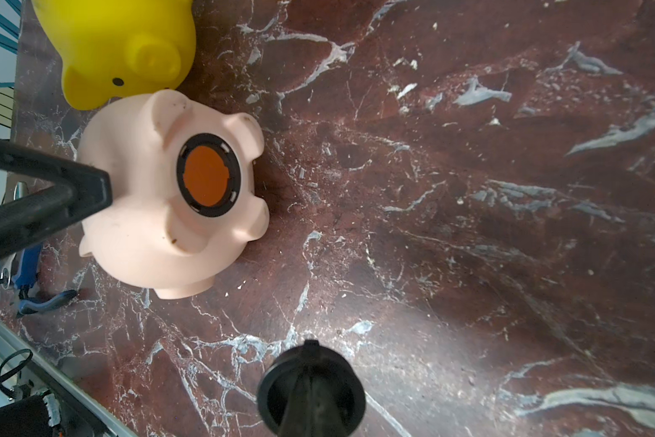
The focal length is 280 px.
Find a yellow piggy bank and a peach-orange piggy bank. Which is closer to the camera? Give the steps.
Yellow piggy bank: pixel (118, 27), depth ≈ 18.8 cm
Peach-orange piggy bank: pixel (174, 151), depth ≈ 14.8 cm
Depths: 14.8 < 18.8
Closer to the camera: peach-orange piggy bank
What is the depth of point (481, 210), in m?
0.152
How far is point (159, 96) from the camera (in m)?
0.144
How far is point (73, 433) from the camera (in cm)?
32.2
